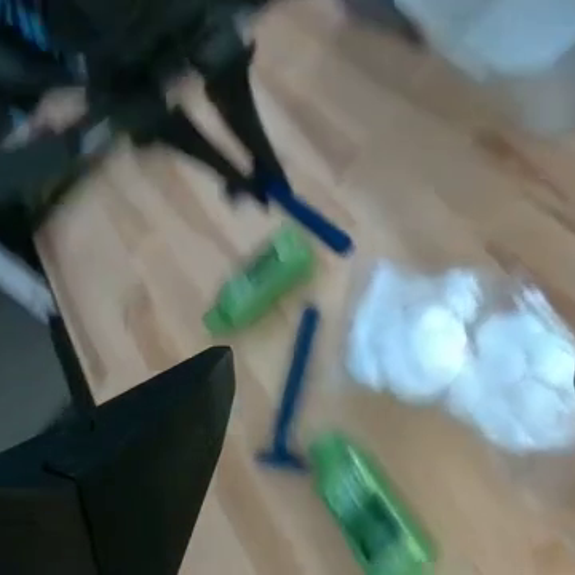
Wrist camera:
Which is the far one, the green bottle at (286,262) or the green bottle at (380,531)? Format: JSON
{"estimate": "green bottle at (286,262)"}
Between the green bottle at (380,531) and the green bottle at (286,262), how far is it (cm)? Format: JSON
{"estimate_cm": 18.9}
